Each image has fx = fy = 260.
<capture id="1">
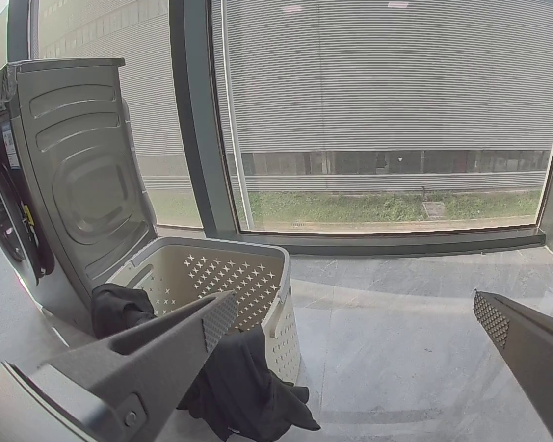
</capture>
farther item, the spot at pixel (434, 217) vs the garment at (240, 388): The spot at pixel (434, 217).
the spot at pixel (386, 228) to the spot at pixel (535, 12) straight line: 108.2 cm.
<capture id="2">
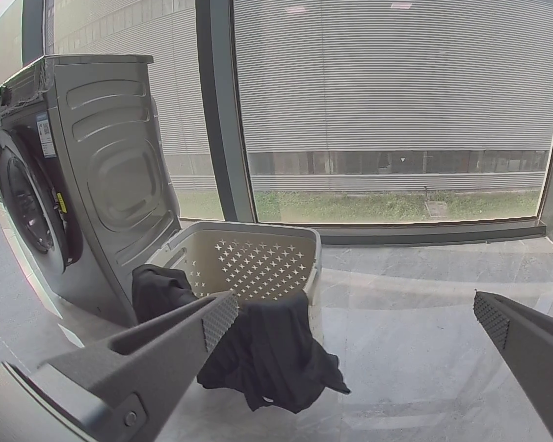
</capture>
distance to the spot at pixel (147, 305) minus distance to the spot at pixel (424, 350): -10.7 cm.
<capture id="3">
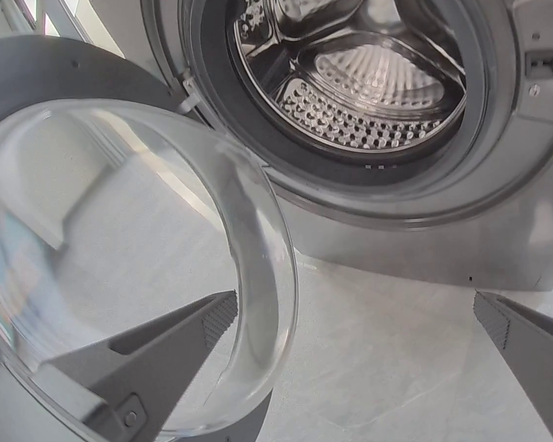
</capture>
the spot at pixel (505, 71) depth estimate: 10.3 cm.
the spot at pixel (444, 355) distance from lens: 39.1 cm.
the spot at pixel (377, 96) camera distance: 42.0 cm.
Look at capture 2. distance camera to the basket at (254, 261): 72.9 cm.
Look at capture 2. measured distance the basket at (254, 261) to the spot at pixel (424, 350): 53.1 cm.
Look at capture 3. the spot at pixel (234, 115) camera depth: 32.5 cm.
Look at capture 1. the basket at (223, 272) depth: 66.8 cm.
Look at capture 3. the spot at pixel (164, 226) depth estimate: 134.4 cm.
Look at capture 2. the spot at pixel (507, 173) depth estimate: 80.1 cm.
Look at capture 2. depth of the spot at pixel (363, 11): 68.1 cm.
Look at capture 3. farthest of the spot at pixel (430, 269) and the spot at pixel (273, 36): The spot at pixel (273, 36).
